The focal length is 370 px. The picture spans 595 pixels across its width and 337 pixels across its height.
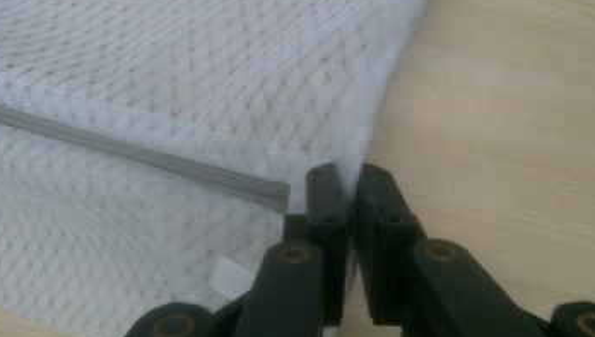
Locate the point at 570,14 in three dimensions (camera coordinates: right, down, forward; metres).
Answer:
(0.112, -0.063, 0.147)

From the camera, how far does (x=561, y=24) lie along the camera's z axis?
0.15 m

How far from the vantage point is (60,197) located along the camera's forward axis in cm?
14.6

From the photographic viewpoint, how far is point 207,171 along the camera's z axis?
5.18 inches

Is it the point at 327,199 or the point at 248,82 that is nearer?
the point at 327,199

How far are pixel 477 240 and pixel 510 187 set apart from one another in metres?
0.03

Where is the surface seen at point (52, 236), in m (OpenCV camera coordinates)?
(-0.107, 0.030, 0.165)

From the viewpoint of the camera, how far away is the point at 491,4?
15.0 centimetres

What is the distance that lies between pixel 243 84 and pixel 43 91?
0.08m

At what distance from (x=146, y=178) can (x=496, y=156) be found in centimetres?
13.9

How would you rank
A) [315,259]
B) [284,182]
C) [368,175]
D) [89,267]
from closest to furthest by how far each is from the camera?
[315,259] < [368,175] < [284,182] < [89,267]

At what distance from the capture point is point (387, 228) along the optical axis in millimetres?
74

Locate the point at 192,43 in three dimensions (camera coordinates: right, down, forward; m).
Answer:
(-0.040, -0.048, 0.144)

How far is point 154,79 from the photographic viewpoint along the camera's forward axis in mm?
138

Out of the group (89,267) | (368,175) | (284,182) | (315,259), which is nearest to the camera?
(315,259)

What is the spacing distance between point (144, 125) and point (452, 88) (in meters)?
0.12

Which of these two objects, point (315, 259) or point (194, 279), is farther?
point (194, 279)

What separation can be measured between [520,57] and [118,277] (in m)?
0.19

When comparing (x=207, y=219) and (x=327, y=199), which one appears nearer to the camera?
(x=327, y=199)

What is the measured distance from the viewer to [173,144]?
12.9 centimetres

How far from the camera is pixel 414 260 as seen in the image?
0.07 metres

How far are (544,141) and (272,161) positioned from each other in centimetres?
11.2

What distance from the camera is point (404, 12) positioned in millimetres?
123
